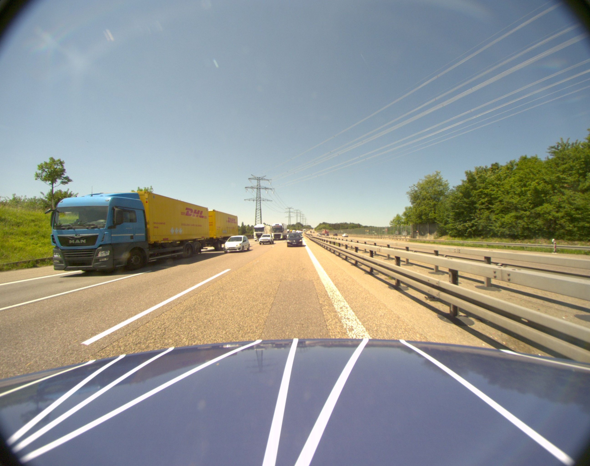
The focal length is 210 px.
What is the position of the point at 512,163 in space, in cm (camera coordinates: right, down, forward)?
(3208, -1061, 3072)

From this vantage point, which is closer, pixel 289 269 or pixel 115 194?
pixel 289 269

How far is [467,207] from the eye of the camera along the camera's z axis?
32047 mm

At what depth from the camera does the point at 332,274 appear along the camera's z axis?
8.20m

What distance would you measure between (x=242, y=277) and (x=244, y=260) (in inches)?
203

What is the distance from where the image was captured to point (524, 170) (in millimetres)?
28463

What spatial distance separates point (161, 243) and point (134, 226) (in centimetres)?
208

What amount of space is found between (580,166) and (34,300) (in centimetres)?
4149

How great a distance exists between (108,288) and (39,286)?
3189 mm

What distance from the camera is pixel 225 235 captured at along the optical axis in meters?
22.0

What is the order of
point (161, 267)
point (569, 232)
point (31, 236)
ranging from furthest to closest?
point (569, 232) > point (31, 236) > point (161, 267)

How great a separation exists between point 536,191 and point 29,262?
45787 millimetres

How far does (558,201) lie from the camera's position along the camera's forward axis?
22.3m

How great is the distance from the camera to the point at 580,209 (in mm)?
21725

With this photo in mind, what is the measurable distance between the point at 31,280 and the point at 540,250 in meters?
37.3

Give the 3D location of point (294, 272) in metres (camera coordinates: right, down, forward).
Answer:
(-0.06, 1.58, 8.75)

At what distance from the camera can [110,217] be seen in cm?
1054

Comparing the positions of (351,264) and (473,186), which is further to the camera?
(473,186)

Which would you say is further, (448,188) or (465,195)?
(448,188)

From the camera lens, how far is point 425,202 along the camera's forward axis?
42.1 m

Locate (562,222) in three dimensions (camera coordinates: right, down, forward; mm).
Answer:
(28564, -1408, 22237)

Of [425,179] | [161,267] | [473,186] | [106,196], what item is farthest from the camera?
[425,179]

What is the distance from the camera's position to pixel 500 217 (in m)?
29.0
